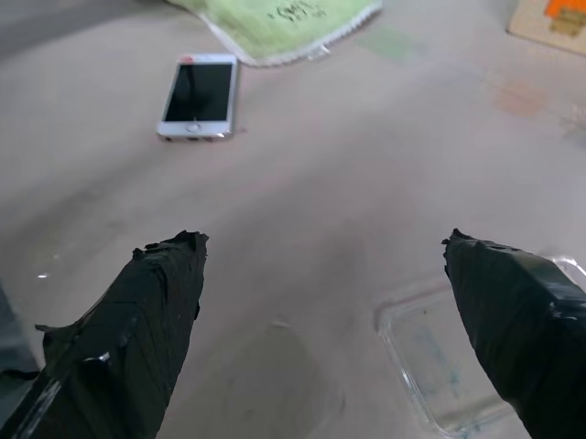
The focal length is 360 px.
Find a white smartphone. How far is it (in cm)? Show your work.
Position in the image: (198, 112)
Opposite edges: (168, 95), (234, 100)
Apparent size = sqrt((234 - 168)**2 + (100 - 95)**2) = 66 px
Real size ~ 5.4 cm
Depth = focal length * real size / apparent size = 360 * 5.4 / 66 = 29.5 cm
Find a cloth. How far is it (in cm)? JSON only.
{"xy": [267, 32], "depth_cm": 34.4}
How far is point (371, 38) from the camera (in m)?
0.344
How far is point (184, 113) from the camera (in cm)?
27.8
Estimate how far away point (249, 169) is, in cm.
24.0
